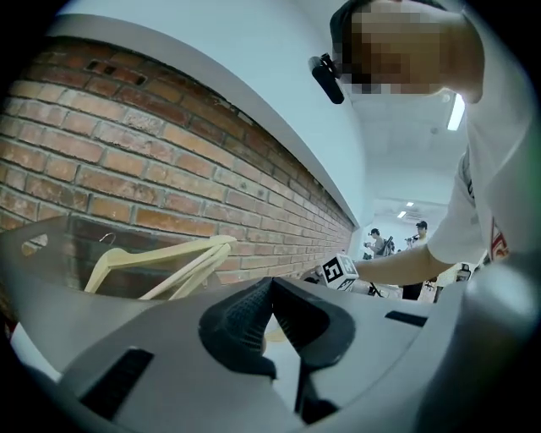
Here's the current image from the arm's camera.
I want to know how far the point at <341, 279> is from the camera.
The distance from the camera to the point at <341, 279> is 25.6 centimeters.
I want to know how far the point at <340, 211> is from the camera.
The distance from the camera to the point at <340, 211> is 138.8 centimeters.
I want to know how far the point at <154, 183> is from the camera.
The distance from the camera to the point at <154, 183> is 25.4 centimeters.
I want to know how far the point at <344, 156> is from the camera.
The distance from the camera to the point at <344, 156> is 87.3 centimeters.
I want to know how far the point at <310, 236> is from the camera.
The distance from the camera to the point at <310, 236> is 88.7 centimeters.
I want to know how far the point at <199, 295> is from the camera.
The distance from the camera to the point at <199, 295> is 7.2 centimeters.
